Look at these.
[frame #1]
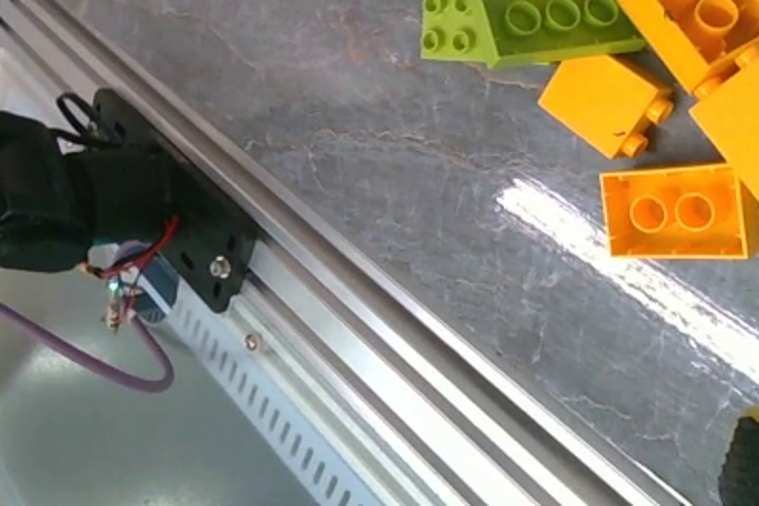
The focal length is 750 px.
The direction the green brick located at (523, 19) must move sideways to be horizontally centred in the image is left.
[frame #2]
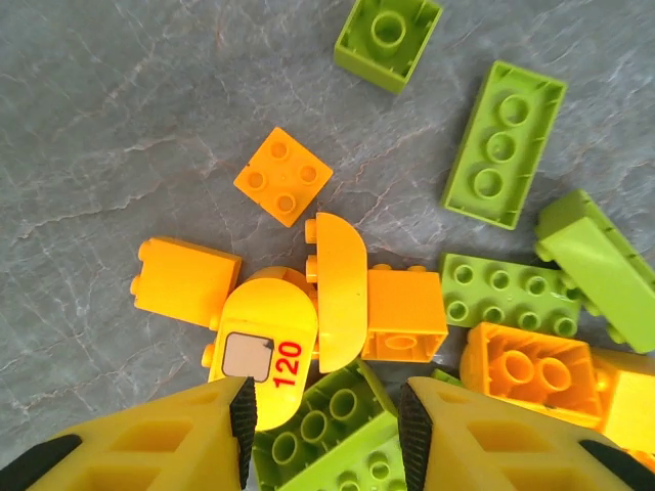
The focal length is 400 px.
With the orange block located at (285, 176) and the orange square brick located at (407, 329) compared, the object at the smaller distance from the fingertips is the orange square brick.
